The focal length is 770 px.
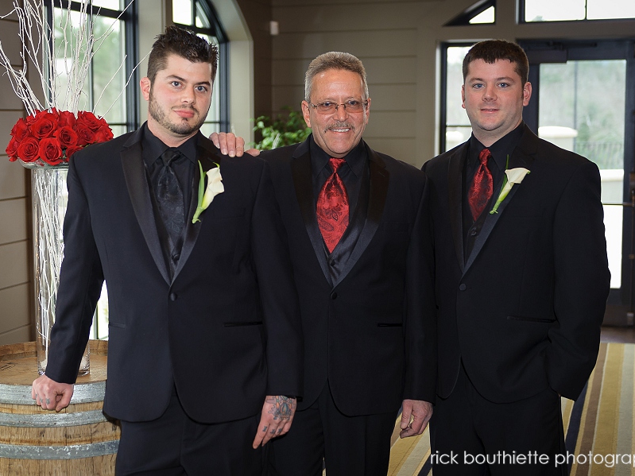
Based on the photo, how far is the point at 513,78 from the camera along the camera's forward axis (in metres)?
2.19

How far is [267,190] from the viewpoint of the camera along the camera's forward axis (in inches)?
77.1

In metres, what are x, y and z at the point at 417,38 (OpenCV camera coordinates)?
(0.81, -1.62, 6.27)

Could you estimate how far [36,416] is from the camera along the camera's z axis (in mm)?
1940

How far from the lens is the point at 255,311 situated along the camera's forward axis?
1921 millimetres

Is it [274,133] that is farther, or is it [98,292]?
[274,133]

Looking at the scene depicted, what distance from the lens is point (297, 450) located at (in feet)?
6.78

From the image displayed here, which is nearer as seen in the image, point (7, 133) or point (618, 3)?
point (7, 133)

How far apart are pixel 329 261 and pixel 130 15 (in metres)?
3.54

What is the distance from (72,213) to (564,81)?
17.8ft

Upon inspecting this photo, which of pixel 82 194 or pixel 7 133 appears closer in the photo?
pixel 82 194

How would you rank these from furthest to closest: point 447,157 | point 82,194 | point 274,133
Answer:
point 274,133, point 447,157, point 82,194

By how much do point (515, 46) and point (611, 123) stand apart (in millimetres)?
4571

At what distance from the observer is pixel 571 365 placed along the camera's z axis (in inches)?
80.7

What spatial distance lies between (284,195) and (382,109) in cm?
438

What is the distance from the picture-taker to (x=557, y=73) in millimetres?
6424

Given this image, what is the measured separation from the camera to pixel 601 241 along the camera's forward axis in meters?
2.11

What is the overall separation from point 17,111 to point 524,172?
2559 millimetres

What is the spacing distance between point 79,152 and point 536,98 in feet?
17.1

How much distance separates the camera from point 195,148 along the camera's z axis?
6.28 feet

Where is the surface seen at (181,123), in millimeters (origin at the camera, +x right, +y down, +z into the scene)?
(-324, -273, 1836)

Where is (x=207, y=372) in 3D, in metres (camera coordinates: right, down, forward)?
(-0.27, 0.32, 1.85)

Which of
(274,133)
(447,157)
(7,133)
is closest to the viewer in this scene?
(447,157)
